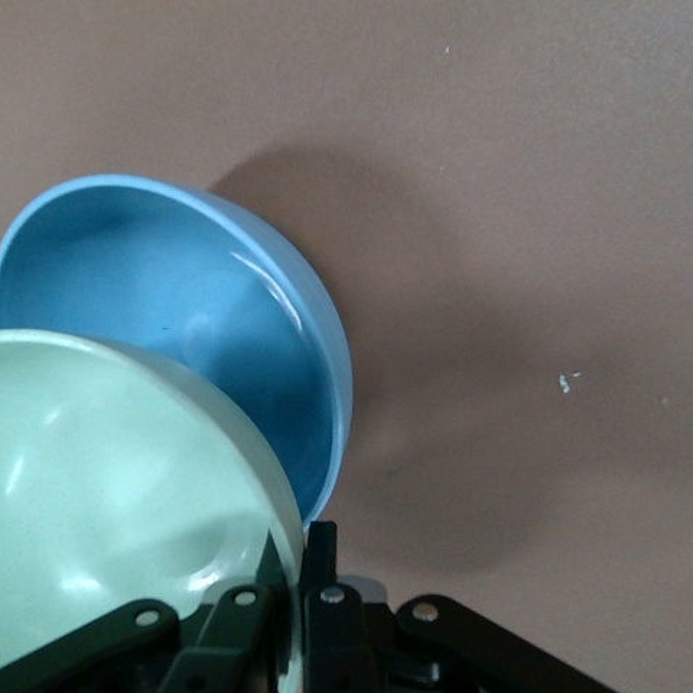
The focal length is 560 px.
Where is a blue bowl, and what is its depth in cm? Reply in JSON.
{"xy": [155, 266], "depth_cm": 20.5}
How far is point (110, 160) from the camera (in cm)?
21.9
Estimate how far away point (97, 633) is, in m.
0.104
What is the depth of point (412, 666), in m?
0.105
